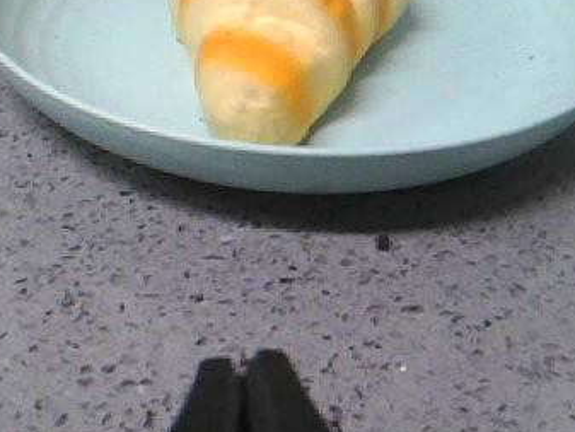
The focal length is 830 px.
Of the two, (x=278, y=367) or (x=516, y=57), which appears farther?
(x=516, y=57)

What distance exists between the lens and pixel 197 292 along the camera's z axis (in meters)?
0.188

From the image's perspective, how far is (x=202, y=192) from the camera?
216mm

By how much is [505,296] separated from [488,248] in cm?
1.6

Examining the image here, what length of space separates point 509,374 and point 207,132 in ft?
0.346

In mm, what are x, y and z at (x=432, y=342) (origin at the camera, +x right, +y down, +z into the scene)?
(31, 27, 181)

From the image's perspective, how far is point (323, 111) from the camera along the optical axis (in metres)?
0.243

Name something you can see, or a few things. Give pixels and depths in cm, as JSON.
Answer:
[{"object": "pale blue round plate", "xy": [519, 38], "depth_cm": 28.2}]

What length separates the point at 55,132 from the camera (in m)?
0.232

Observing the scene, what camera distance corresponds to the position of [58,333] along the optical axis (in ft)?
0.576

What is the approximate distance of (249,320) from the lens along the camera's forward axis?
18.2 centimetres

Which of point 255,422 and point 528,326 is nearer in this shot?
point 255,422

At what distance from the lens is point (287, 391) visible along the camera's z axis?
10.1 centimetres

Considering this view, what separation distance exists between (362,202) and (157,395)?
7.9cm

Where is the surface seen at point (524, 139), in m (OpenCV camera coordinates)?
(0.056, -0.018, 0.202)

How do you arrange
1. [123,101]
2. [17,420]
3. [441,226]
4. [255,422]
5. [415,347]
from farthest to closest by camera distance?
1. [123,101]
2. [441,226]
3. [415,347]
4. [17,420]
5. [255,422]

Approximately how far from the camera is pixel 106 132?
0.648 feet

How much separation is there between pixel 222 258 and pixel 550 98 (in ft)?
0.381
